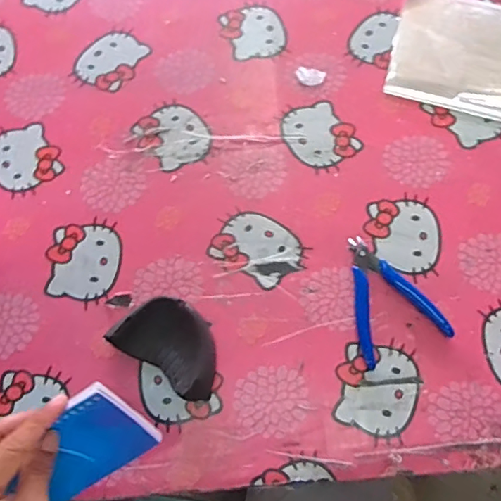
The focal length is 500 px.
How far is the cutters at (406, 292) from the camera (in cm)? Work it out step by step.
Edges: (348, 239), (452, 337)
Physical size ≈ 13.7 cm
Size in the image = √((452 − 348)² + (337 − 239)²) = 143 px
Distance = focal length × physical size / size in the image = 500 × 13.7 / 143 = 47.9 cm
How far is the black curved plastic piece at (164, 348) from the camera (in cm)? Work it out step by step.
Edges: (112, 326), (209, 399)
Physical size ≈ 11.1 cm
Size in the image = √((209 − 112)² + (399 − 326)²) = 121 px
Distance = focal length × physical size / size in the image = 500 × 11.1 / 121 = 45.9 cm
